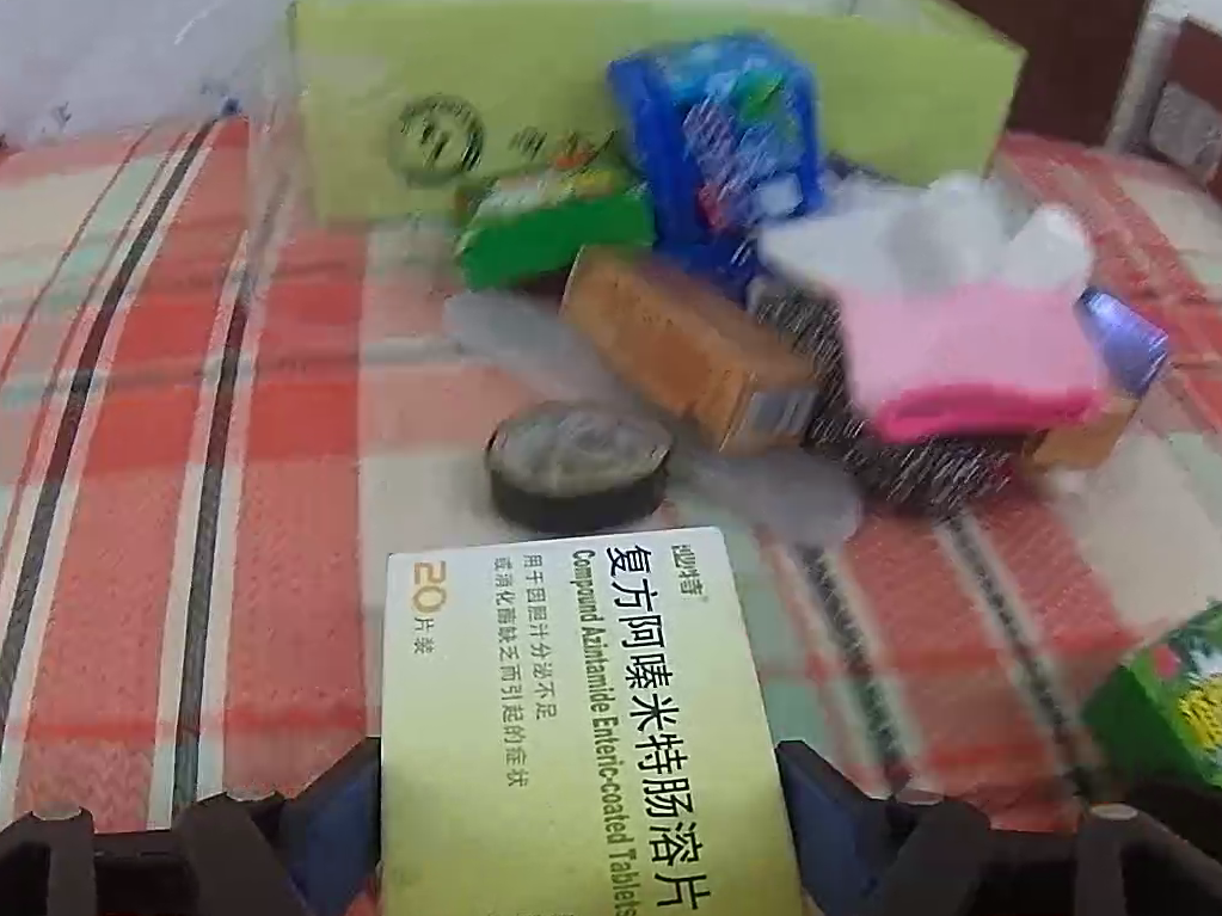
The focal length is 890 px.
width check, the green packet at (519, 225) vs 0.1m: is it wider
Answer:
No
